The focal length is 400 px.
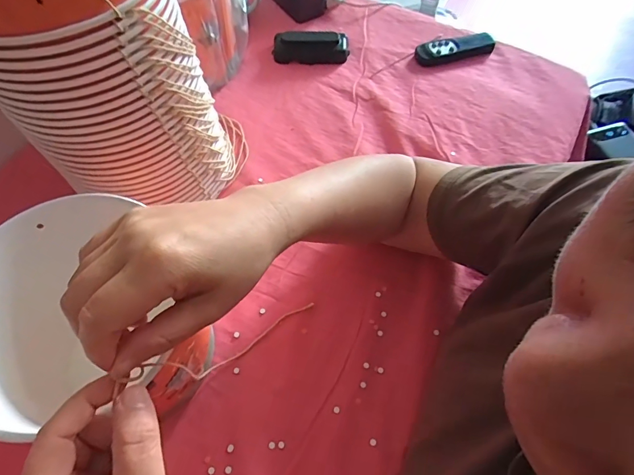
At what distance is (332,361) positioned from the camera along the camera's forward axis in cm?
36.6

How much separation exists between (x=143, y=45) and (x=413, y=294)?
312 mm

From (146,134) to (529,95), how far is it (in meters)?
0.492

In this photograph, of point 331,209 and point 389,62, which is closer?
point 331,209

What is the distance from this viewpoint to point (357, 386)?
353 millimetres

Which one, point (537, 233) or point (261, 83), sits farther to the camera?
point (261, 83)

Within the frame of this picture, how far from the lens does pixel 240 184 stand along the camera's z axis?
47.2cm

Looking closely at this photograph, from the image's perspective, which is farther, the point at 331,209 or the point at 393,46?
the point at 393,46

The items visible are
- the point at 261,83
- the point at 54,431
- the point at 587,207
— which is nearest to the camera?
the point at 54,431

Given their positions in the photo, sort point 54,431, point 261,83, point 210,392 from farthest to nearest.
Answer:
1. point 261,83
2. point 210,392
3. point 54,431

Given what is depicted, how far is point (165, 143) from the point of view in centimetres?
35.0

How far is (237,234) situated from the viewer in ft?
0.696

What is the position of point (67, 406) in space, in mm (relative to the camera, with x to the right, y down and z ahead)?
(-120, 81, 190)

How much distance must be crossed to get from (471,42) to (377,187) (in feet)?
1.321

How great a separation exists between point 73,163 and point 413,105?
15.68 inches

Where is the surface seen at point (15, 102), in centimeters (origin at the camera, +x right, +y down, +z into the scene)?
(-23.2, -10.4, 30.5)

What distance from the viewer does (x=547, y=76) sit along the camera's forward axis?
55.7cm

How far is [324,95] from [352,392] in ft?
1.252

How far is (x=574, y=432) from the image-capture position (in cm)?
8.1

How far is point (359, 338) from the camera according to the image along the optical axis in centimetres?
37.5

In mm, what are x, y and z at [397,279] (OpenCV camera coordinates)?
(81, 42, 402)

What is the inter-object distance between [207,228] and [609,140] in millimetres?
671

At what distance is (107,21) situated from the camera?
0.256 meters
